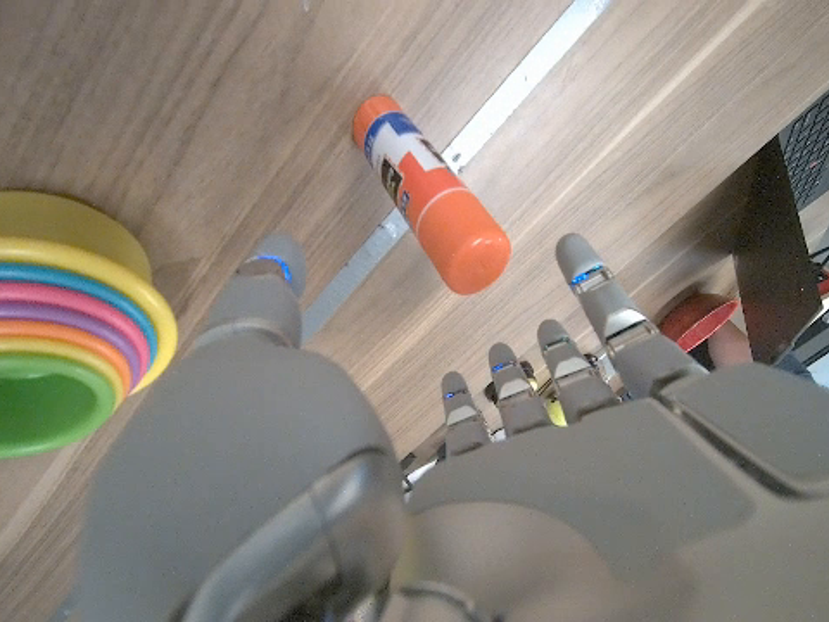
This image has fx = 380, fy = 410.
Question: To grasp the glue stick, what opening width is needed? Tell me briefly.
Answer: It's about 24 millimetres across.

